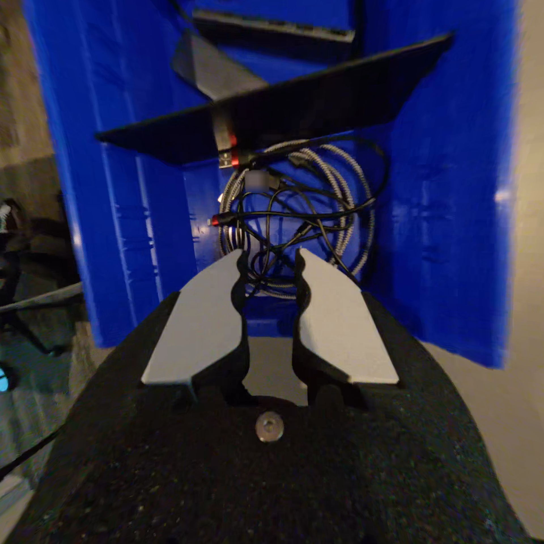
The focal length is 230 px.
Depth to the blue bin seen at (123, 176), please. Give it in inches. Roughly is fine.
about 6 in
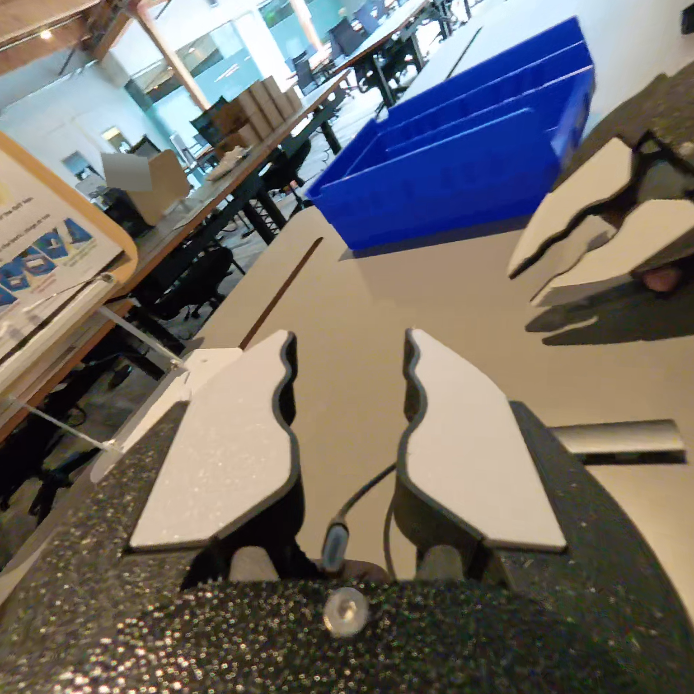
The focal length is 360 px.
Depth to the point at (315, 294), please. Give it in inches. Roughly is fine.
about 20 in
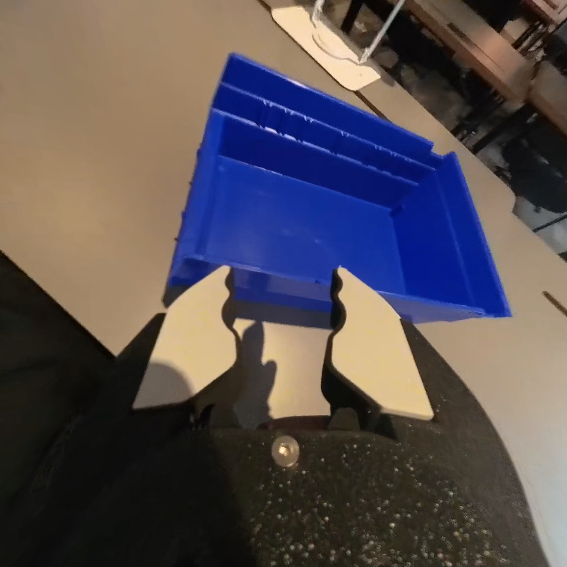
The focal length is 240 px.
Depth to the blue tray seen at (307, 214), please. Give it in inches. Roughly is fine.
about 12 in
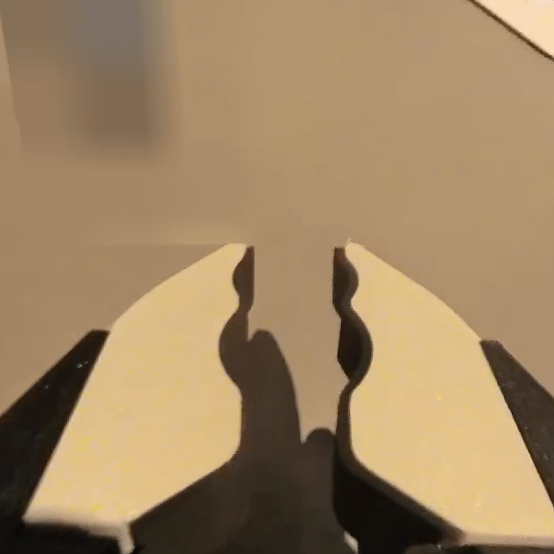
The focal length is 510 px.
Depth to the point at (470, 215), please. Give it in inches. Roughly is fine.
about 10 in
